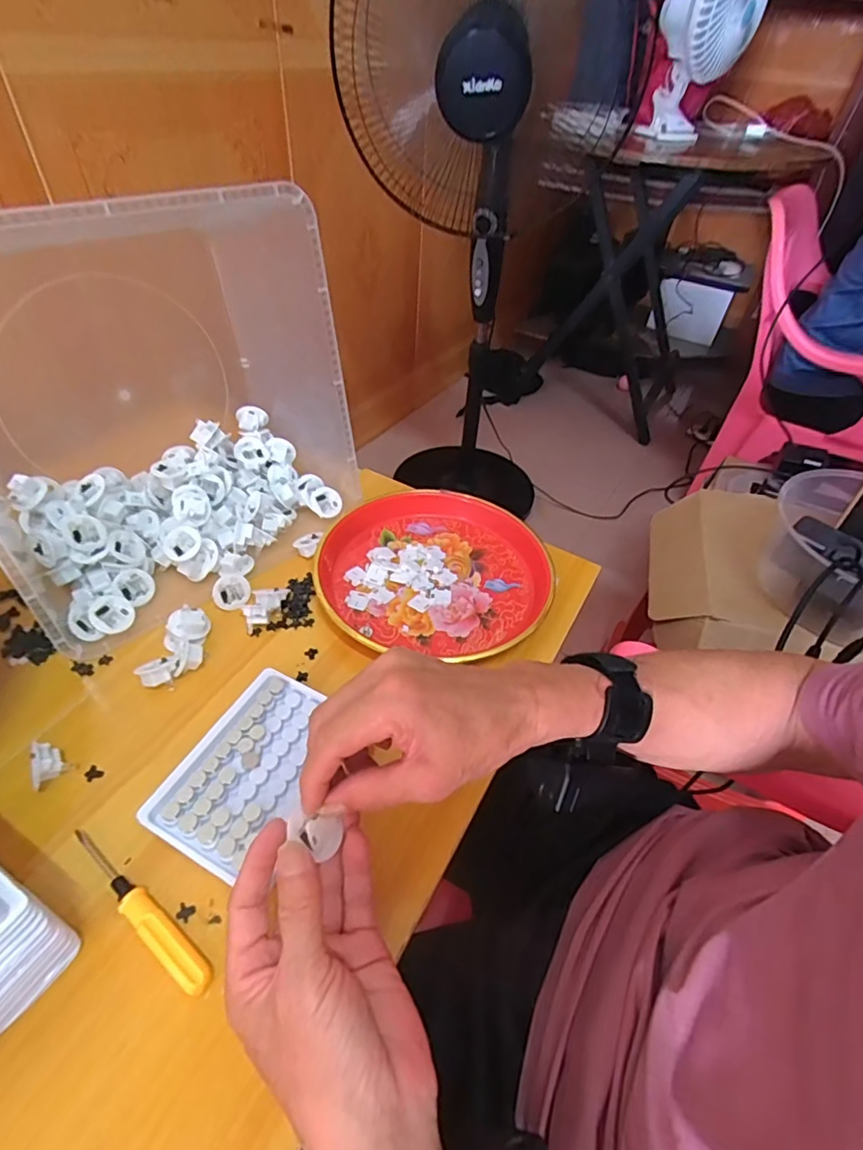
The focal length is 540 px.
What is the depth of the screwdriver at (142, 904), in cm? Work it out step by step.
Edges: (75, 831), (206, 990)
True size across the line of sight ≈ 12.2 cm
Apparent size = √((206 − 75)² + (990 − 831)²) = 206 px
Depth = focal length × true size ÷ apparent size = 540 × 12.2 ÷ 206 = 32.0 cm
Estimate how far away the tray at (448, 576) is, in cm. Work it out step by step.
Edges: (313, 576), (554, 576)
True size across the line of sight ≈ 23.6 cm
Apparent size = 554 − 313 = 241 px
Depth = focal length × true size ÷ apparent size = 540 × 23.6 ÷ 241 = 52.9 cm
